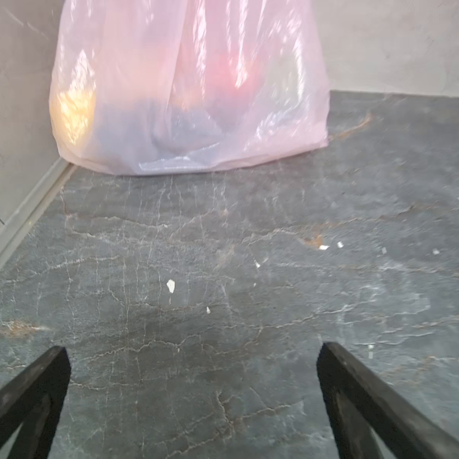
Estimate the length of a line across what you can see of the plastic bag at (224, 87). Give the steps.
True size ≈ 27.0 cm
Edges: (50, 87), (328, 87)
Apparent size = 328 - 50 = 278 px
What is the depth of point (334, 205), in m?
0.241
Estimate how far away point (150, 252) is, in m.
0.221
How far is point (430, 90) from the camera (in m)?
0.359
